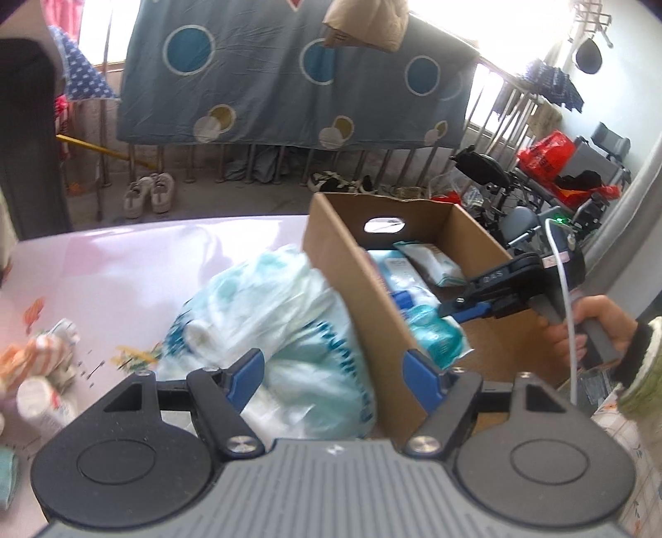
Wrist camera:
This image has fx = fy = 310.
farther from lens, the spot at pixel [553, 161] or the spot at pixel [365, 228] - The spot at pixel [553, 161].
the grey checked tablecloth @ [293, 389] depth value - Not found.
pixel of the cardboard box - [343, 289]
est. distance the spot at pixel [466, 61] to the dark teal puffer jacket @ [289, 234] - Dark teal puffer jacket not found.
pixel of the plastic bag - [281, 331]
